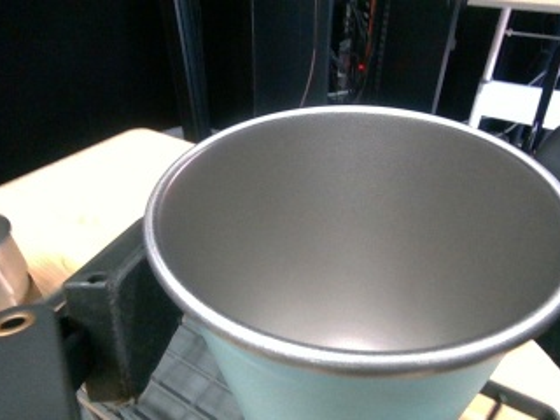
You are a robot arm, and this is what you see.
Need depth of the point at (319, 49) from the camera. 139.4 cm
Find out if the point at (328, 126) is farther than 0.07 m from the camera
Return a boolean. true
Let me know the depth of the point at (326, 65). 144.2 cm
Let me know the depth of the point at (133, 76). 135.6 cm
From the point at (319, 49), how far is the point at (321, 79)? 11.3 cm
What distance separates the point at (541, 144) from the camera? 93.7 cm
